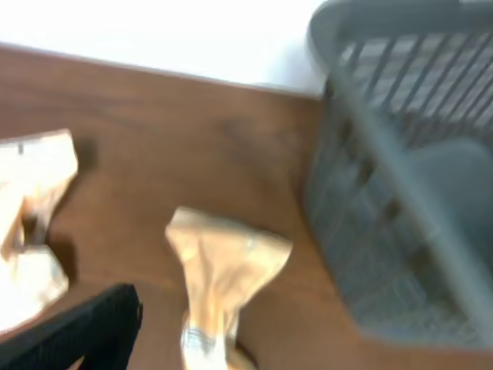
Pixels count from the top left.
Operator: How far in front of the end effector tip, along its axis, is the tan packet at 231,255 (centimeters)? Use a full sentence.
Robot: Projected onto the approach axis, the distance from the fingertips to the tan packet at 231,255 comes to 23.9 centimeters.
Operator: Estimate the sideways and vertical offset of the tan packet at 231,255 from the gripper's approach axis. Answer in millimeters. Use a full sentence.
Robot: In the end effector's frame, pointing the fingers straight at the tan packet at 231,255 calls for a shift of 75 millimeters to the left and 169 millimeters down.
